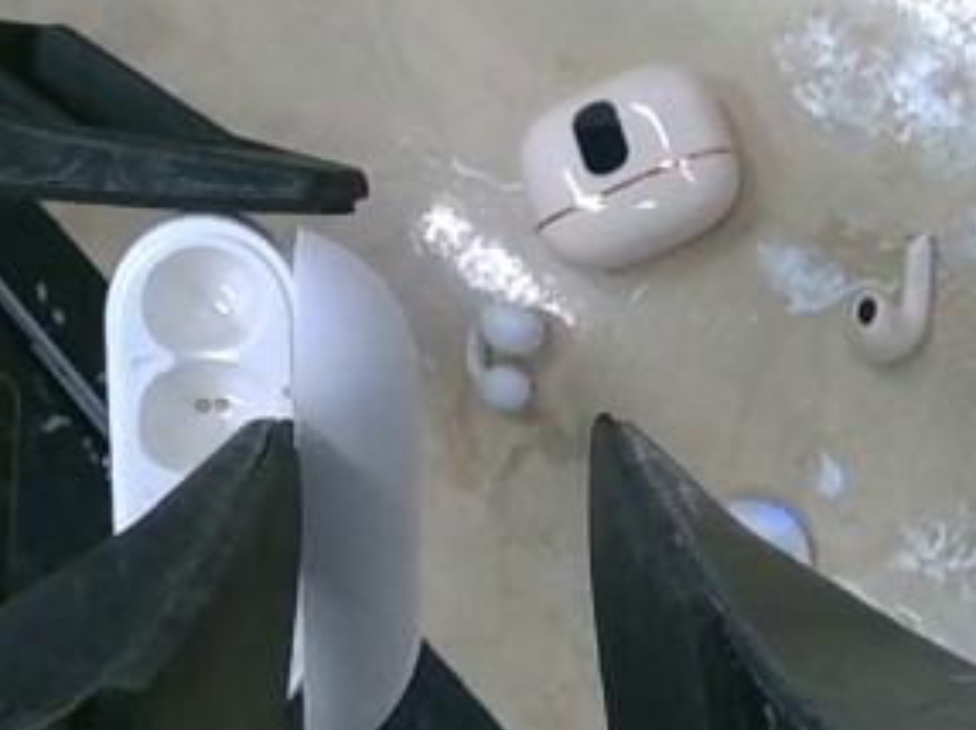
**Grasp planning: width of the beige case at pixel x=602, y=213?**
5.1 cm.

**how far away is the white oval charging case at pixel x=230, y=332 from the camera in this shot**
16.4 cm.

